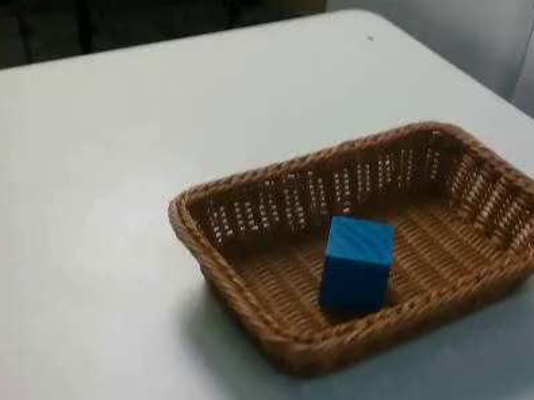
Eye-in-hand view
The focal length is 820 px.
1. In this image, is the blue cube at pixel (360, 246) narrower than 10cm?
Yes.
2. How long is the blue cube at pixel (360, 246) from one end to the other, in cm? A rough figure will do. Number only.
7
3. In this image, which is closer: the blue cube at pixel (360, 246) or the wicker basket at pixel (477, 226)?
blue cube
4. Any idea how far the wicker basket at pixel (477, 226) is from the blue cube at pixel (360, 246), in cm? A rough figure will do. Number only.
17
